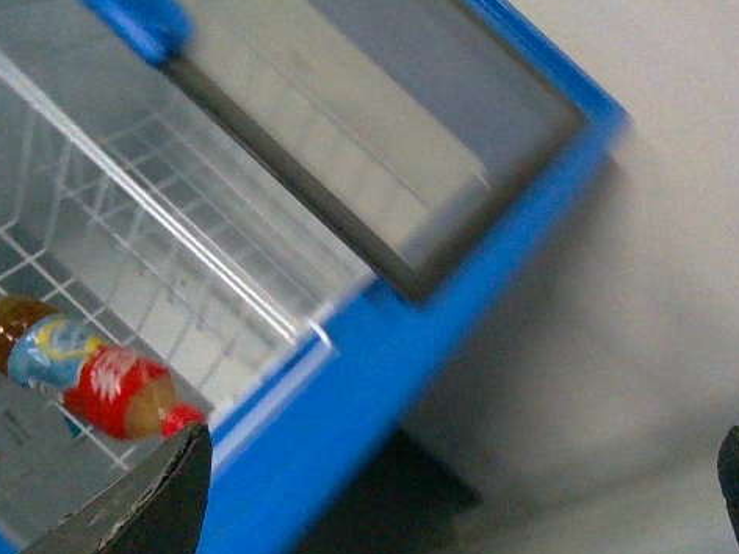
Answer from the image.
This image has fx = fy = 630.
Which is closest to the camera between point (82,332) and point (199,440)? Answer in a sentence.

Of point (82,332) and point (199,440), the lower depth value goes to point (199,440).

point (187,514) vs point (641,138), which is further away
Answer in a sentence.

Looking at point (187,514) and point (641,138), the one further back is point (641,138).

Which is closer: point (135,509), point (43,313)? Answer in a sentence.

Of point (135,509) and point (43,313), the lower depth value goes to point (135,509).

Distance from camera to point (43,368): does it exceed 20 cm? Answer yes or no.

yes

Distance of point (187,514) relative to point (641,138) (cm)? Answer in a sentence.

Taking depth into account, point (641,138) and point (187,514) are 53.1 cm apart.

